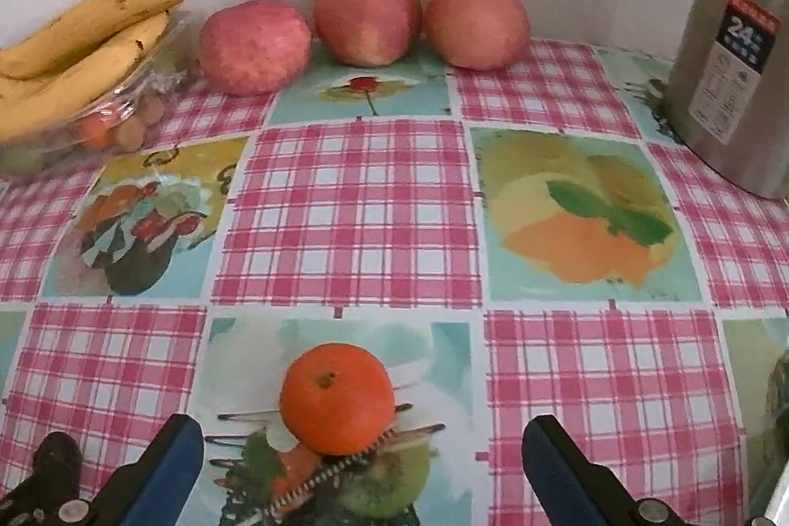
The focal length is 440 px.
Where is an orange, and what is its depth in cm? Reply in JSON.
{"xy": [335, 401], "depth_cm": 14.0}
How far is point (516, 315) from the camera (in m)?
0.180
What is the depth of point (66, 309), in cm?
20.9
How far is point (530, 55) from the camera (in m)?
0.282
